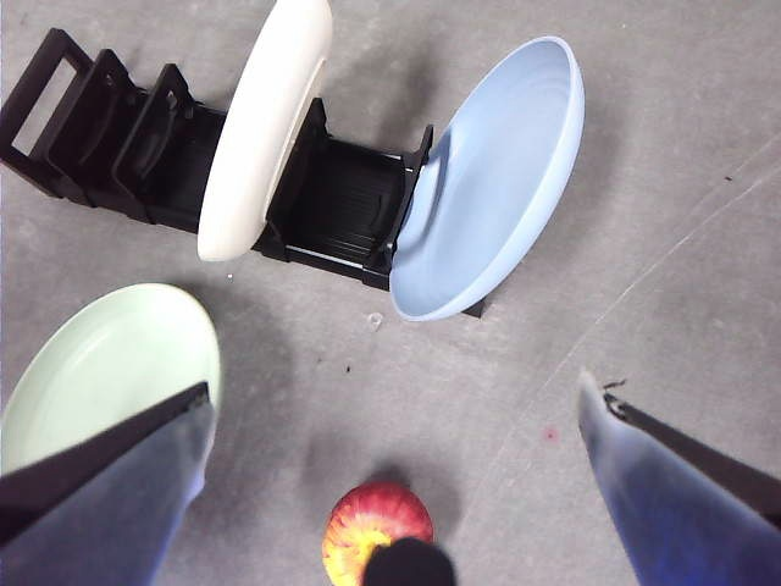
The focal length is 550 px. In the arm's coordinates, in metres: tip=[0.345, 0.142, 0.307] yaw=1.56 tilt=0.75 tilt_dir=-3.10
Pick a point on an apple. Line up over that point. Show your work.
Apple: at (378, 524)
Going straight down, the gripper lands at: (414, 471)
Offset right in the image ≈ -0.022 m
Offset up in the image ≈ -0.034 m
Image right, in the arm's axes = (cos(yaw), sin(yaw)) = (cos(1.56), sin(1.56)) = (0.011, 1.000)
Image up, in the arm's axes = (-sin(yaw), cos(yaw)) = (-1.000, 0.011)
Move = offset right * image right + offset up * image up = -0.022 * (0.011, 1.000) + (-0.034) * (-1.000, 0.011) = (0.034, -0.022) m
New position = tip + move = (0.345, 0.142) + (0.034, -0.022) = (0.379, 0.120) m
Length of the move = sqrt(0.034^2 + (-0.022)^2) = 0.040 m
Lined up before the move (within 0.02 m)? 0.040 >= 0.02, so no
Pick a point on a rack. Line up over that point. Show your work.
Rack: at (342, 206)
Going straight down, the gripper lands at: (414, 471)
Offset right in the image ≈ -0.061 m
Offset up in the image ≈ 0.210 m
Image right, in the arm's axes = (cos(yaw), sin(yaw)) = (cos(1.56), sin(1.56)) = (0.011, 1.000)
Image up, in the arm's axes = (-sin(yaw), cos(yaw)) = (-1.000, 0.011)
Move = offset right * image right + offset up * image up = -0.061 * (0.011, 1.000) + 0.210 * (-1.000, 0.011) = (-0.211, -0.059) m
New position = tip + move = (0.345, 0.142) + (-0.211, -0.059) = (0.134, 0.083) m
Length of the move = sqrt((-0.211)^2 + (-0.059)^2) = 0.219 m
Lined up before the move (within 0.02 m)? 0.219 >= 0.02, so no
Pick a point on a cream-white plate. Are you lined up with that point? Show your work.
Cream-white plate: at (269, 123)
Going straight down, the gripper lands at: (414, 471)
Offset right in the image ≈ -0.077 m
Offset up in the image ≈ 0.168 m
Image right, in the arm's axes = (cos(yaw), sin(yaw)) = (cos(1.56), sin(1.56)) = (0.011, 1.000)
Image up, in the arm's axes = (-sin(yaw), cos(yaw)) = (-1.000, 0.011)
Move = offset right * image right + offset up * image up = -0.077 * (0.011, 1.000) + 0.168 * (-1.000, 0.011) = (-0.169, -0.075) m
New position = tip + move = (0.345, 0.142) + (-0.169, -0.075) = (0.176, 0.067) m
Length of the move = sqrt((-0.169)^2 + (-0.075)^2) = 0.185 m
Lined up (within 0.02 m)? 0.185 >= 0.02, so no
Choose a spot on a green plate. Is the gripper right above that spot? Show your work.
Green plate: at (110, 355)
Going straight down, the gripper lands at: (414, 471)
Offset right in the image ≈ -0.241 m
Offset up in the image ≈ 0.085 m
Image right, in the arm's axes = (cos(yaw), sin(yaw)) = (cos(1.56), sin(1.56)) = (0.011, 1.000)
Image up, in the arm's axes = (-sin(yaw), cos(yaw)) = (-1.000, 0.011)
Move = offset right * image right + offset up * image up = -0.241 * (0.011, 1.000) + 0.085 * (-1.000, 0.011) = (-0.088, -0.240) m
New position = tip + move = (0.345, 0.142) + (-0.088, -0.240) = (0.257, -0.098) m
Length of the move = sqrt((-0.088)^2 + (-0.240)^2) = 0.256 m
Lined up (within 0.02 m)? 0.256 >= 0.02, so no
